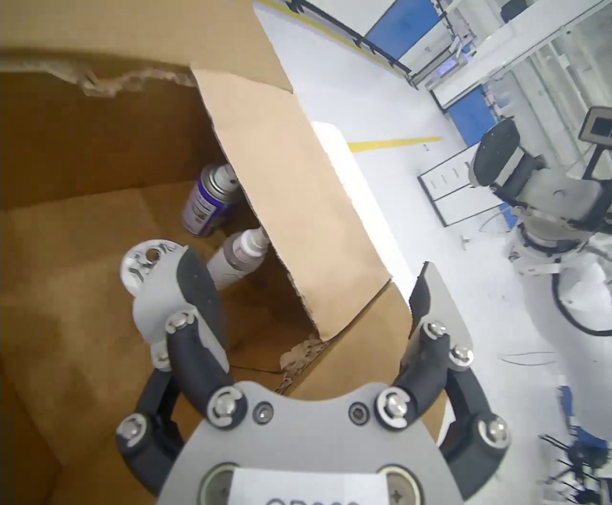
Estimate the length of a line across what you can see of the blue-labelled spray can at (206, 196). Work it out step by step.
Actual size: about 4.0 cm
Opposite edges: (194, 185), (226, 214)
Size in the image = sqrt((226 - 194)^2 + (214 - 185)^2) = 43 px
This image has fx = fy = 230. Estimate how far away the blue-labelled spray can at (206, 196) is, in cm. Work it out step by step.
Distance from the camera = focal length * actual size / size in the image = 230 * 4.0 / 43 = 21.4 cm
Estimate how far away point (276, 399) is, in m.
0.061
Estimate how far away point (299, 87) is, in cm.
181.1
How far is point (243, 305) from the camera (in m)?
0.287
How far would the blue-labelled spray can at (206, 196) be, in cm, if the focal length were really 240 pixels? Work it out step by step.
Distance from the camera = focal length * actual size / size in the image = 240 * 4.0 / 43 = 22.3 cm
